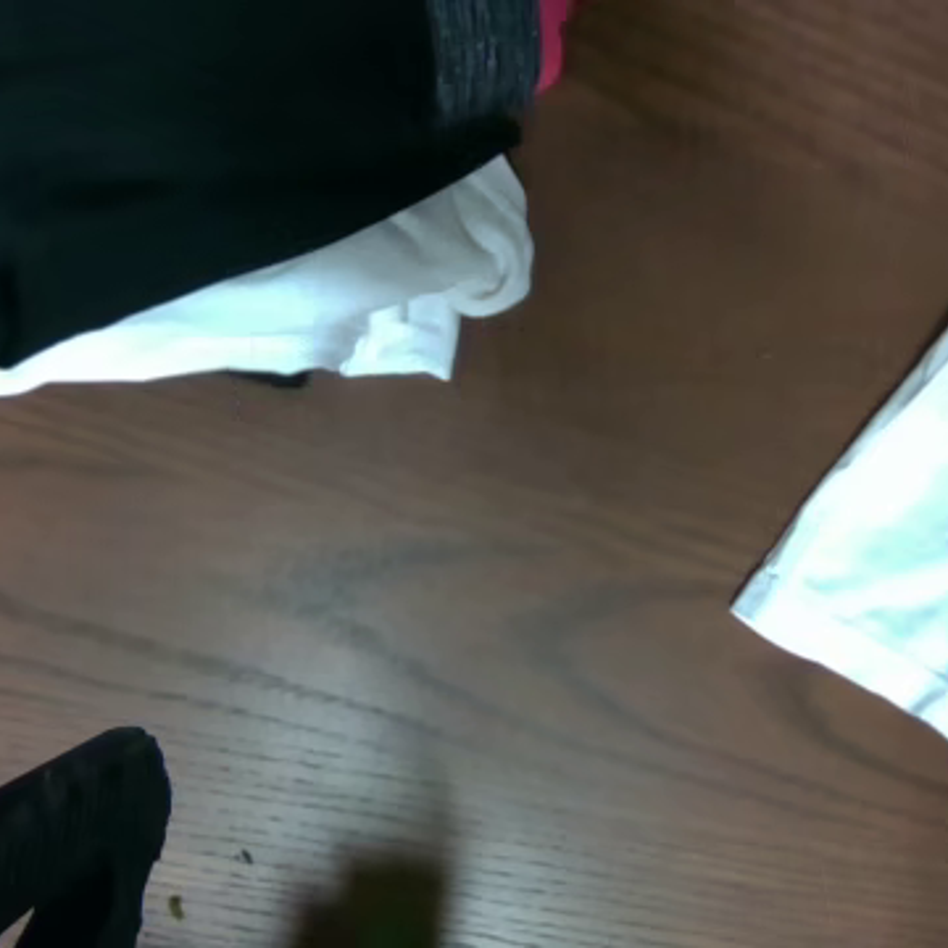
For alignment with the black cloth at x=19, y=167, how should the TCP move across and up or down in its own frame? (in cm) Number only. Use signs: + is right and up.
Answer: -14.1, 4.8
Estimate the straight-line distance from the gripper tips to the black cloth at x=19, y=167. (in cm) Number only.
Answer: 21.7
